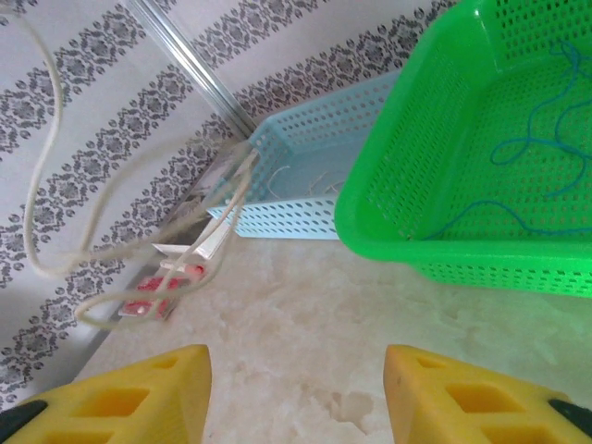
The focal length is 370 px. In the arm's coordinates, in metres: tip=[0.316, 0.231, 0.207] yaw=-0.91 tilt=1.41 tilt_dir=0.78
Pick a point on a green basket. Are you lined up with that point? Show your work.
Green basket: pixel (444, 120)
Where the gripper would land if lowered straight down: below the picture
Error right in the picture ≈ 0.097 m
Error up in the picture ≈ 0.335 m
Picture right, in the arm's axes = (cos(yaw), sin(yaw)) = (cos(-0.91), sin(-0.91)) = (0.614, -0.790)
Picture up, in the arm's axes = (-sin(yaw), cos(yaw)) = (0.790, 0.614)
Move = error right × picture right + error up × picture up = 0.097 × (0.614, -0.790) + 0.335 × (0.790, 0.614) = (0.324, 0.129) m
Goal = tip + move = (0.316, 0.231) + (0.324, 0.129) = (0.640, 0.360) m
Distance to move = √(0.324² + 0.129²) = 0.349 m
Lined up (within 0.02 m)? 0.349 ≥ 0.02, so no
